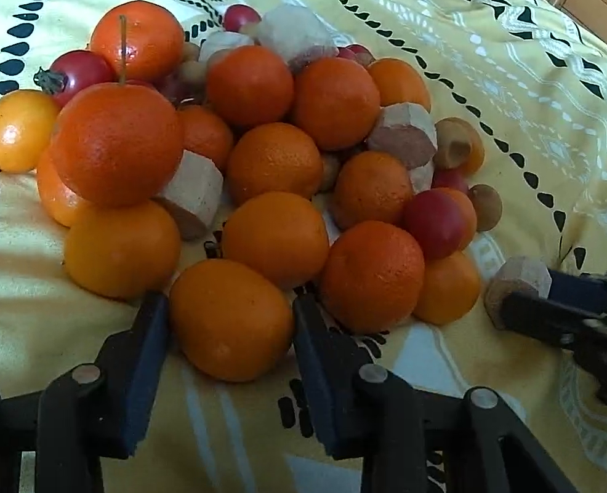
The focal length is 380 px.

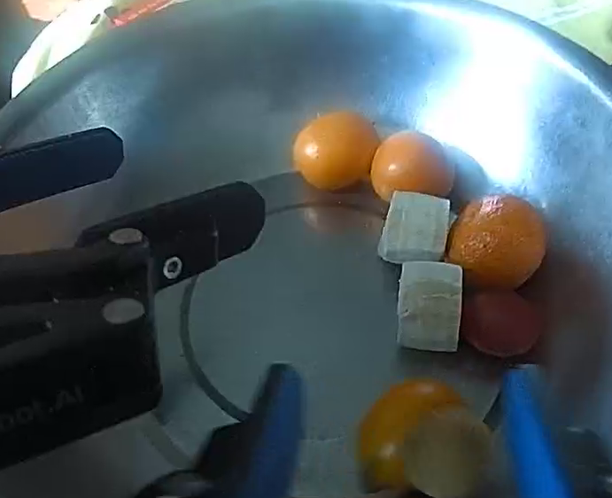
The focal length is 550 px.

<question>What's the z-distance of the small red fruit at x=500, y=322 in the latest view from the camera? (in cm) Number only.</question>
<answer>19.4</answer>
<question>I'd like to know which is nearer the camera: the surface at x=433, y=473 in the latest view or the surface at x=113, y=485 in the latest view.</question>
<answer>surface at x=433, y=473 in the latest view</answer>
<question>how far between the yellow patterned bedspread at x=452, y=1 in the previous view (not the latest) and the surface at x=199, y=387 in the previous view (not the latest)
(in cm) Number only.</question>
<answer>62.4</answer>
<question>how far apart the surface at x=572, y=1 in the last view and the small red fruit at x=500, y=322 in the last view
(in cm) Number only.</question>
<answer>28.2</answer>
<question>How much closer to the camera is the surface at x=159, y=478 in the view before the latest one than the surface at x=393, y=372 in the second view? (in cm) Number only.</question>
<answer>11.9</answer>
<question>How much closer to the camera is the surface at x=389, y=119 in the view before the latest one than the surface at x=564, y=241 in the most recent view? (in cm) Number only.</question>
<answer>4.3</answer>
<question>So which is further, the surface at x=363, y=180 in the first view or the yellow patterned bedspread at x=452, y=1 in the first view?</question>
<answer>yellow patterned bedspread at x=452, y=1 in the first view</answer>
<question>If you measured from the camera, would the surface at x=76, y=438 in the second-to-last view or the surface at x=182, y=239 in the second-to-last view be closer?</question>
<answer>surface at x=76, y=438 in the second-to-last view</answer>
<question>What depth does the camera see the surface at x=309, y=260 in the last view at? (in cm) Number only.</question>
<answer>24.4</answer>
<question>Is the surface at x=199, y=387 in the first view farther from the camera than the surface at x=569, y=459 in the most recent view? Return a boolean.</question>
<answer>True</answer>
